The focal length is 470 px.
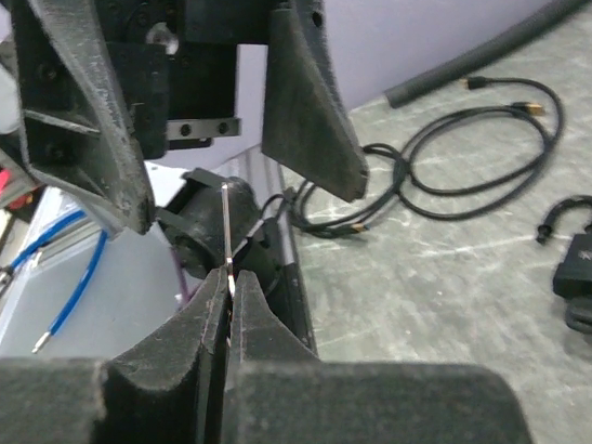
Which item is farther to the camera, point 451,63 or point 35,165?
point 451,63

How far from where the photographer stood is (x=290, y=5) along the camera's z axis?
196 mm

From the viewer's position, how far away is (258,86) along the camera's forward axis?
2.255 ft

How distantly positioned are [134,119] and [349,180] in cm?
9.4

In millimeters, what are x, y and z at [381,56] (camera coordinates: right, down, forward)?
(118, -230, 668)

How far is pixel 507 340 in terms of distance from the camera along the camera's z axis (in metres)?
0.36

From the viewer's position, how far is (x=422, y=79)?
0.62 m

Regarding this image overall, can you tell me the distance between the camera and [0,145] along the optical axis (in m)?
0.47

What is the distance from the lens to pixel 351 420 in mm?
31

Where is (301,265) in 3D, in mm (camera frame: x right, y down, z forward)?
(5, 47, 513)

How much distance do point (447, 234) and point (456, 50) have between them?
347mm

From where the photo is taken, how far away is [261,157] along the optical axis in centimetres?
71.2

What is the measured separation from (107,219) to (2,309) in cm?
25.6

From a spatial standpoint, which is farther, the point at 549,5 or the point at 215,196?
the point at 549,5

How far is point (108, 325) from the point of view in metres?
0.59

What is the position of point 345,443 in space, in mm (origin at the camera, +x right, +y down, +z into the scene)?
(3, 14, 30)

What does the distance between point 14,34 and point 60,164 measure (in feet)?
0.16

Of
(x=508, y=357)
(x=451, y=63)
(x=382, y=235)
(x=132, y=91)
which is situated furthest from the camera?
(x=451, y=63)

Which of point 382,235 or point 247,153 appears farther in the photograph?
point 247,153

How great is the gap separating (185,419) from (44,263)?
2.909 feet

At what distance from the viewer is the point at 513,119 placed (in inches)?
20.46

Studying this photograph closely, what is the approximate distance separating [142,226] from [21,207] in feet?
4.32

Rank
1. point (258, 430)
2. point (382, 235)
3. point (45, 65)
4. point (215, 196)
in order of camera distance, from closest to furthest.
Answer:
point (258, 430)
point (45, 65)
point (215, 196)
point (382, 235)
